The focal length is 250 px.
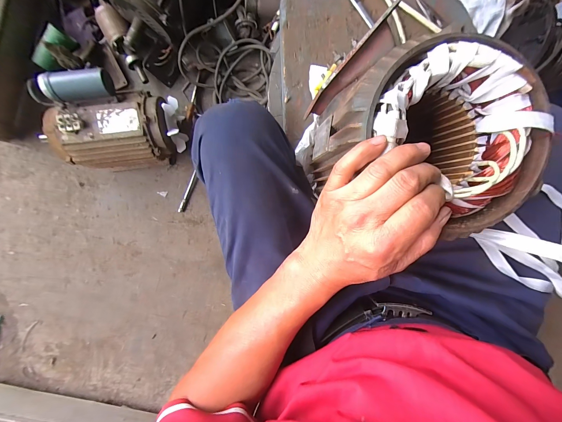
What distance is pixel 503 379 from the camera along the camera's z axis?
228 millimetres

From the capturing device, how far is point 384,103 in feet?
0.66

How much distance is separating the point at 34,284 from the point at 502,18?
1.41m

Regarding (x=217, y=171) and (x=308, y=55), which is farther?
(x=308, y=55)

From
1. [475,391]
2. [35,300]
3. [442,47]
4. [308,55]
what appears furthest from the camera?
[35,300]

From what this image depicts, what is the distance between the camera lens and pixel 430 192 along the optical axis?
0.19 metres

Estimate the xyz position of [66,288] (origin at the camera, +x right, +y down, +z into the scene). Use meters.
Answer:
(-0.666, 0.240, 0.767)

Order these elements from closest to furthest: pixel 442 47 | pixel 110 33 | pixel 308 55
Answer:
1. pixel 442 47
2. pixel 308 55
3. pixel 110 33

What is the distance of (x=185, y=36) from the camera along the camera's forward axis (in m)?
0.61

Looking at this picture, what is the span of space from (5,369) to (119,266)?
0.46m

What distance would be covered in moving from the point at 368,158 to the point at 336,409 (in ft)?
0.81

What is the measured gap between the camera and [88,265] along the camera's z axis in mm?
758

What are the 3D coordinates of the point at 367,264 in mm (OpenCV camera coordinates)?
(68, 42, 194)

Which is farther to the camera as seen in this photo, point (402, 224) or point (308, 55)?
point (308, 55)

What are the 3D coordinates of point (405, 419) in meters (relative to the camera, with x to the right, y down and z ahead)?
(0.105, 0.177, 0.209)

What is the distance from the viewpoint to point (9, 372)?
76.0cm

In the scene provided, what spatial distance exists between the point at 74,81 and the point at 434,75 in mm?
599

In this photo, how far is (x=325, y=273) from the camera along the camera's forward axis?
23.4 cm

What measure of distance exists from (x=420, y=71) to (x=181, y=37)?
0.63 meters

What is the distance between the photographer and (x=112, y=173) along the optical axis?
0.69 meters

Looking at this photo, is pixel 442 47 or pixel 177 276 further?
pixel 177 276

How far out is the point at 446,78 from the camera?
0.21 m

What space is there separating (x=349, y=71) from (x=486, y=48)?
11.0 cm
